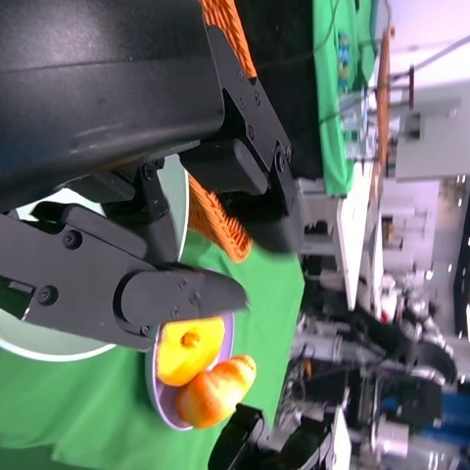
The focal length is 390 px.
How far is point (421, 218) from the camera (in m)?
5.081
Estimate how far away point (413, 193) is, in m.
5.022
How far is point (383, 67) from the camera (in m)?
1.120
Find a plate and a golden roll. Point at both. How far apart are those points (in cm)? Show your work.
Plate: at (159, 405), depth ~ 41.2 cm
Golden roll: at (211, 393), depth ~ 42.7 cm
Offset in the image plane ~ 5.7 cm
Depth offset = 42.7 - 41.2 = 1.5 cm
Distance = sqrt(offset in the image plane**2 + depth offset**2) = sqrt(5.7**2 + 1.5**2) = 5.9 cm
